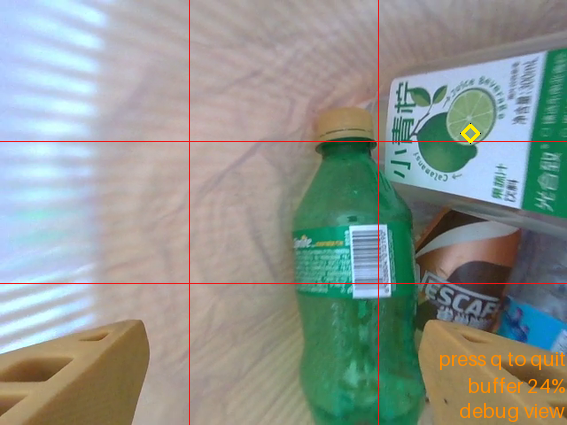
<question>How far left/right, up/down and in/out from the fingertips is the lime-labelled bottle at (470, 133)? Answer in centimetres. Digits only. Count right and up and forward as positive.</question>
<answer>[7.5, 3.7, 7.3]</answer>
